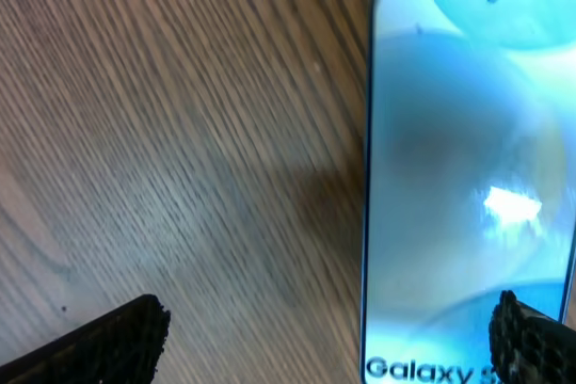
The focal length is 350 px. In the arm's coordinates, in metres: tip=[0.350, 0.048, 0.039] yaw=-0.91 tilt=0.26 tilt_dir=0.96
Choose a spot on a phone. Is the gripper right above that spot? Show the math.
Phone: at (486, 65)
Where the gripper would land: (339, 252)
Offset right in the picture ≈ 0.047 m
Offset up in the picture ≈ 0.071 m
Picture right, in the arm's axes = (cos(yaw), sin(yaw)) = (cos(-0.91), sin(-0.91)) = (0.614, -0.790)
Picture up, in the arm's axes = (-sin(yaw), cos(yaw)) = (0.790, 0.614)
Move = offset right · picture right + offset up · picture up = 0.047 · (0.614, -0.790) + 0.071 · (0.790, 0.614) = (0.085, 0.006) m
New position = tip + move = (0.350, 0.048) + (0.085, 0.006) = (0.435, 0.054) m
Distance to move = √(0.085² + 0.006²) = 0.085 m
Lined up (within 0.02 m)? 0.085 ≥ 0.02, so no
